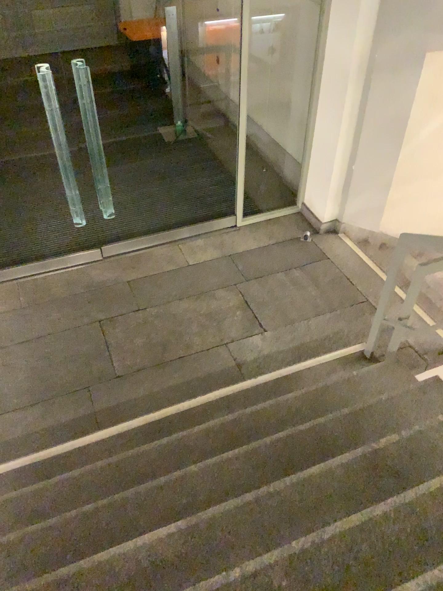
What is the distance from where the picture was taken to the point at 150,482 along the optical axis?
7.43ft

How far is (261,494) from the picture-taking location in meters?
2.01

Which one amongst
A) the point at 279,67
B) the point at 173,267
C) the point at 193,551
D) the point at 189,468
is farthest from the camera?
the point at 279,67

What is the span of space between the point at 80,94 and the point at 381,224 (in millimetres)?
2909

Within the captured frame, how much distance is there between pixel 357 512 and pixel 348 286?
2282 mm

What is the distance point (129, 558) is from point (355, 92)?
10.8ft

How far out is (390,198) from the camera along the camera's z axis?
4.63 m

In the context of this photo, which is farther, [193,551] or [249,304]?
[249,304]

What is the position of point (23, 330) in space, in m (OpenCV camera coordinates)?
(-1.42, 0.29, 3.53)

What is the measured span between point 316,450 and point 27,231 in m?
3.32

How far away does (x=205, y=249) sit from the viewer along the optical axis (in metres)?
4.25

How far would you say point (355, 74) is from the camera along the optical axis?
351 centimetres

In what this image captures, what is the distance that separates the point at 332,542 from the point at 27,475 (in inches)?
61.9

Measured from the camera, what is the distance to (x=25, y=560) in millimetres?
1874

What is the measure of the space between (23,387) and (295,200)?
3.00m

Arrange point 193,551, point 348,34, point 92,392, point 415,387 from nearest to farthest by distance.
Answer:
point 193,551 < point 415,387 < point 92,392 < point 348,34

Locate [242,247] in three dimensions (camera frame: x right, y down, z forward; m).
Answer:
(0.19, -0.37, 4.28)

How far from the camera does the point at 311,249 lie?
4258 mm

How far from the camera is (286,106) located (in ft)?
15.6

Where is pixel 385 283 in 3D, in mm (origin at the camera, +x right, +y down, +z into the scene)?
(942, -30, 2797)

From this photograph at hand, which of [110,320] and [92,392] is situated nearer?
[92,392]

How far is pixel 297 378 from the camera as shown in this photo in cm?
302

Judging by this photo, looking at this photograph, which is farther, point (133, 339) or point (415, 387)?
point (133, 339)
